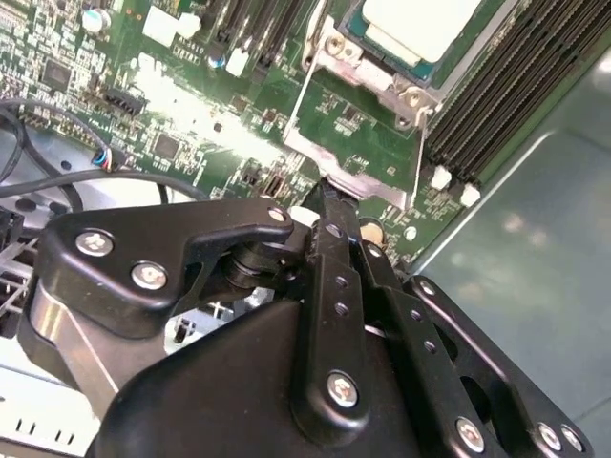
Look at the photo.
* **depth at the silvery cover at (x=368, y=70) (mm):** 176
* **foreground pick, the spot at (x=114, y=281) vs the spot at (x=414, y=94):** spot at (x=114, y=281)
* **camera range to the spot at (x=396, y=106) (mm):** 186
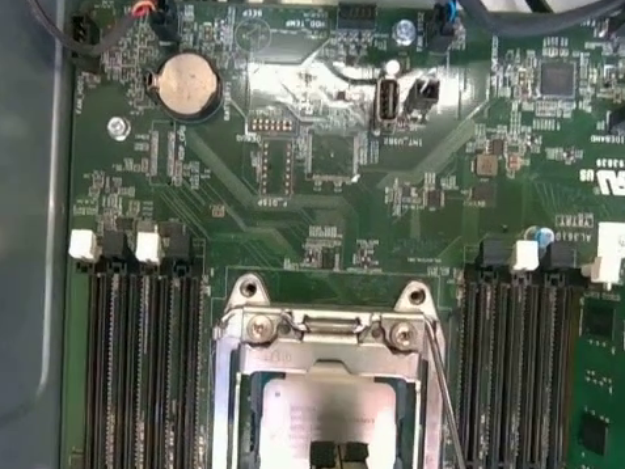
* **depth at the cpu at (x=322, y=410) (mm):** 163
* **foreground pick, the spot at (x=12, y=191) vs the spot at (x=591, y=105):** spot at (x=12, y=191)
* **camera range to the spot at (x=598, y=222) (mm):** 173
